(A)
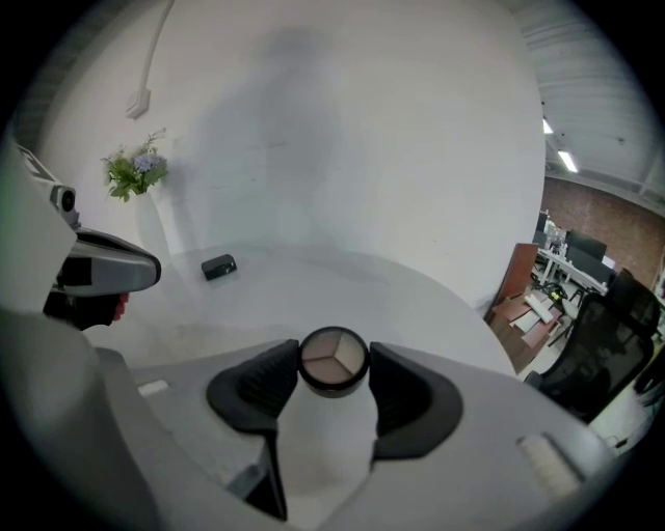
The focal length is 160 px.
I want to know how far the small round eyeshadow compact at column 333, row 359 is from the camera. ~88 mm
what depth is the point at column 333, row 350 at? ~93 mm
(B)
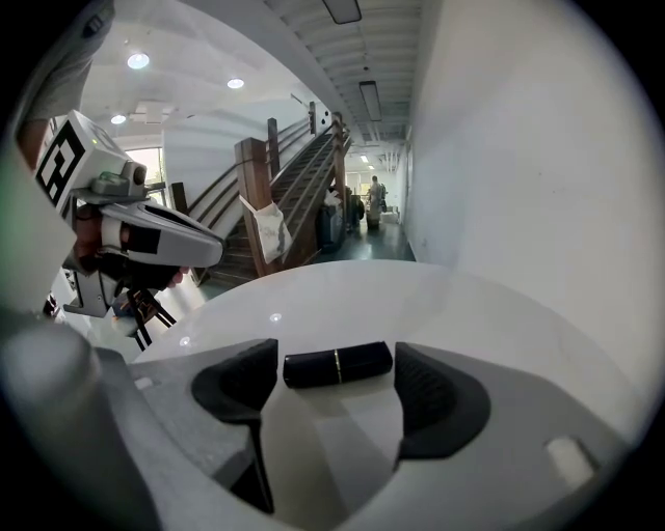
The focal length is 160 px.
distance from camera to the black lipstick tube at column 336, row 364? ~105 mm
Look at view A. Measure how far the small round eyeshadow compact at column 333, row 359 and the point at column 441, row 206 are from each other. ~567 mm
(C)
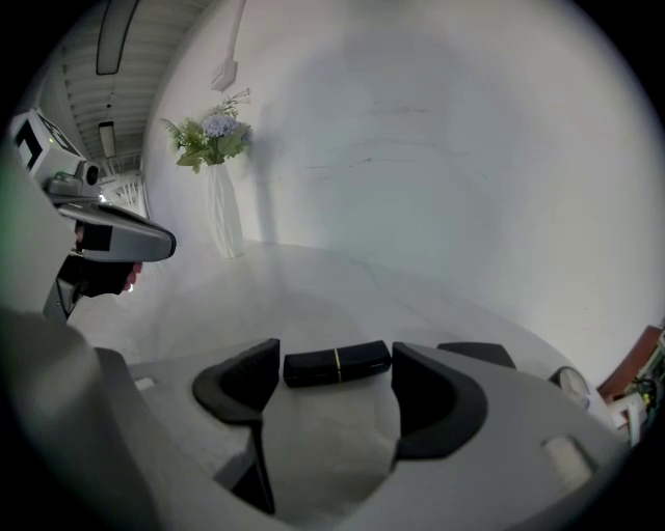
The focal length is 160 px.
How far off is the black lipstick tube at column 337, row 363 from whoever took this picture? ~85 mm
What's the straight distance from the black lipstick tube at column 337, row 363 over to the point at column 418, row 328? ~96 mm
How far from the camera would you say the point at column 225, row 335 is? ~134 mm
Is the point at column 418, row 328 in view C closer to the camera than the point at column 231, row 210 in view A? yes
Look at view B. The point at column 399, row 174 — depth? ~3250 mm
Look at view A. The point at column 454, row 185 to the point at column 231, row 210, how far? ~711 mm
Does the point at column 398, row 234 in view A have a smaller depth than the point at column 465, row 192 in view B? yes
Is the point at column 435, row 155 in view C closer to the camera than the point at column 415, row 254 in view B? yes
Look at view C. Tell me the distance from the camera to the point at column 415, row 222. ~242 mm
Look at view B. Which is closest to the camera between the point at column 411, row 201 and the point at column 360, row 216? the point at column 411, row 201
